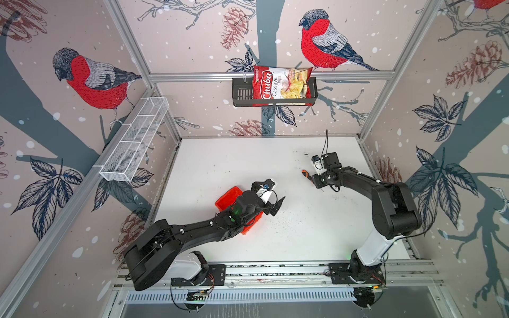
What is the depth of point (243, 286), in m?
0.725
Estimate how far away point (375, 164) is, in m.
1.143
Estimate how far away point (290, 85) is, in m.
0.888
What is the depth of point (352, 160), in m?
1.119
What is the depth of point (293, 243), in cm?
83.2
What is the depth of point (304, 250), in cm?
81.2
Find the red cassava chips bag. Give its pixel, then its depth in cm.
(269, 83), 89.2 cm
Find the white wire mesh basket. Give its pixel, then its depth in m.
(121, 165), 0.707 m
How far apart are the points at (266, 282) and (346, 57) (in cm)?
103.4
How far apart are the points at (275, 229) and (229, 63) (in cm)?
80.9
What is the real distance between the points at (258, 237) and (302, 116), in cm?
72.4
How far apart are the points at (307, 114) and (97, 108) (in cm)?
98.2
